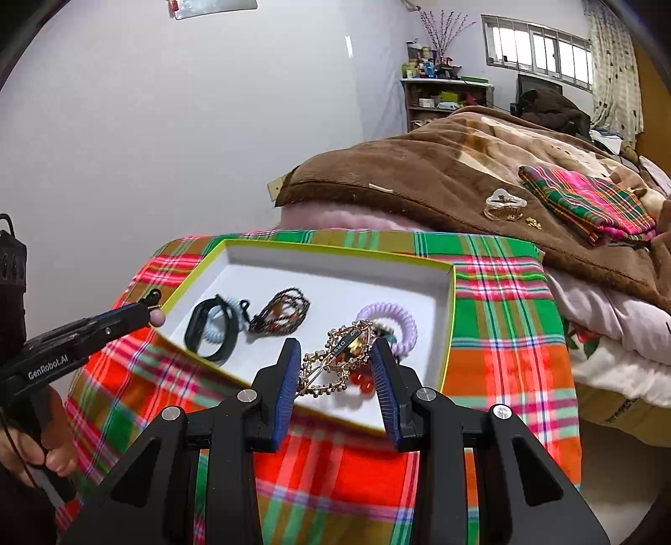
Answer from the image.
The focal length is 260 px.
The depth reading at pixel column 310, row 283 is 10.7 inches.
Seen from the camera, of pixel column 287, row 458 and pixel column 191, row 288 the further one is pixel column 191, row 288.
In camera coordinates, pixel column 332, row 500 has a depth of 4.8 inches.
